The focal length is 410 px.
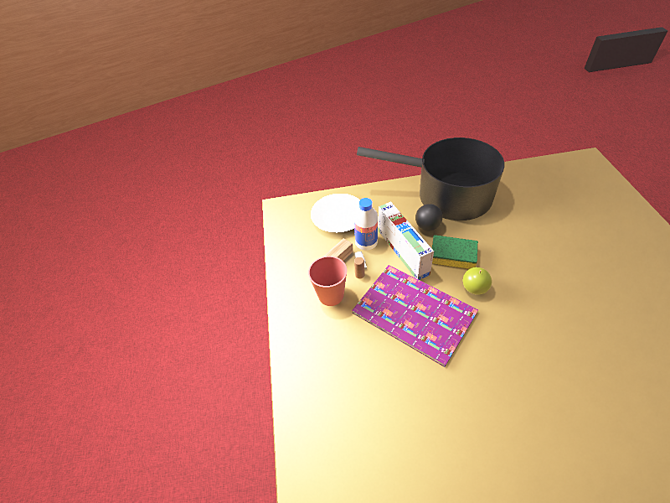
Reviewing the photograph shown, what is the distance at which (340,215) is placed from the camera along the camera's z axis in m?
1.09

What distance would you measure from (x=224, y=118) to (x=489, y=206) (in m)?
2.02

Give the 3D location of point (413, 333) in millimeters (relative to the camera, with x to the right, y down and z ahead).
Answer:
(162, 168, 846)

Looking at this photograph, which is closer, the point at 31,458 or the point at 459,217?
the point at 459,217

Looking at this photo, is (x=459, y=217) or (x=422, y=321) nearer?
(x=422, y=321)

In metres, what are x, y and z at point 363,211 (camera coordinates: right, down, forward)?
(0.066, -0.090, 0.933)

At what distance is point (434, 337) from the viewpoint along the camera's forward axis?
836 mm

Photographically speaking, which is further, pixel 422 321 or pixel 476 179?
pixel 476 179

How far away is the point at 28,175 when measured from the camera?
235.1cm

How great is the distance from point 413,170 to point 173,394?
4.932 ft

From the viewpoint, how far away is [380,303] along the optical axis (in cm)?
89.8

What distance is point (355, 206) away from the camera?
1098 millimetres

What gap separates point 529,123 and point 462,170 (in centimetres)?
145.1

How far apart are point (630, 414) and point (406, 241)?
512 mm

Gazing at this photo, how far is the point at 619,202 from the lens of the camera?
3.454 ft

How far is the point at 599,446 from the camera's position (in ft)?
2.28

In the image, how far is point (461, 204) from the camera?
3.306ft

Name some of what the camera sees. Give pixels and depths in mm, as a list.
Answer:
- pot (455, 170): 1168 mm
- ball (429, 217): 990 mm
- cylinder (359, 267): 926 mm
- cup (328, 276): 929 mm
